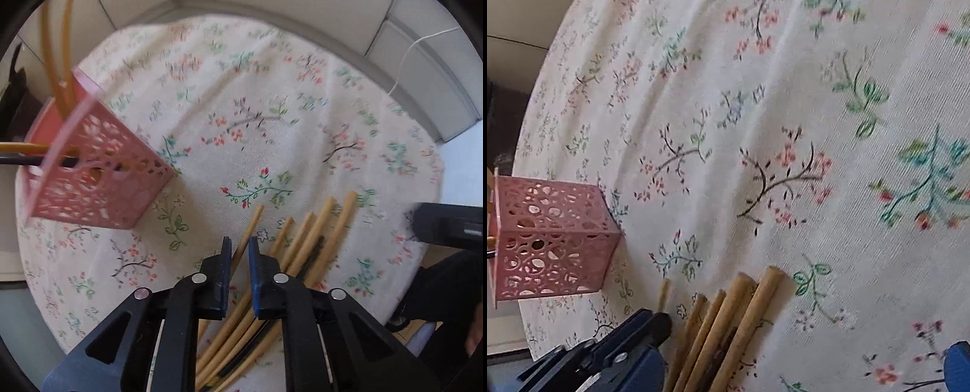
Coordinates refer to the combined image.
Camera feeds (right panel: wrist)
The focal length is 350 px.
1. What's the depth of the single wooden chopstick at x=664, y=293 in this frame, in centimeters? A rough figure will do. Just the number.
23
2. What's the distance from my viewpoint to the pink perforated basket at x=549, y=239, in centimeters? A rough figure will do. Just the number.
23
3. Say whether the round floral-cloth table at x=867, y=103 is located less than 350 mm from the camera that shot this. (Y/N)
Y.
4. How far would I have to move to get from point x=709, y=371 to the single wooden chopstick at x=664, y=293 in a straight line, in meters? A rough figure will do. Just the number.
0.06
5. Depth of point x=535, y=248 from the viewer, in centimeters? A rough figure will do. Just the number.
22
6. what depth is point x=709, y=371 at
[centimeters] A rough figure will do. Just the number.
19
